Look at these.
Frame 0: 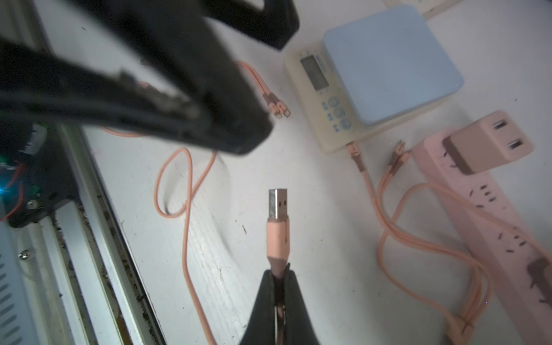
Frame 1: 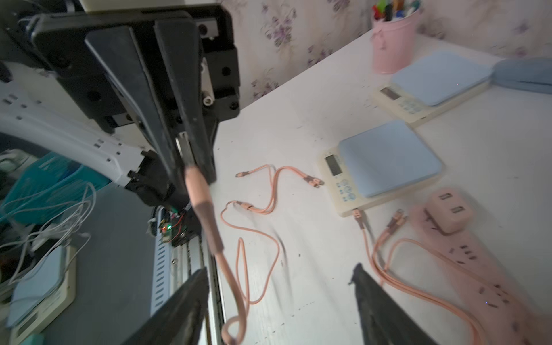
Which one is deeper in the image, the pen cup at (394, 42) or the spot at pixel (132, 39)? I'd go with the pen cup at (394, 42).
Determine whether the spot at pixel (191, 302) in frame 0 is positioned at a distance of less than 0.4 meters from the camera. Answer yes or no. Yes
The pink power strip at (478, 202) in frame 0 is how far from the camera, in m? It's roughly 0.191 meters from the lens.
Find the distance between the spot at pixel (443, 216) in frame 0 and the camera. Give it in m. Approximately 0.215 meters.
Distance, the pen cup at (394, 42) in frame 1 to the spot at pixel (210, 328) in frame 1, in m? That's roughly 0.647 meters.
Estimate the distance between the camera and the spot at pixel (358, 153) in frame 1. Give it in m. Maybe 0.361 meters.
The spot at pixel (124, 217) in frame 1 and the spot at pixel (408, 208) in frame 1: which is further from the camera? The spot at pixel (124, 217) in frame 1 is more distant.
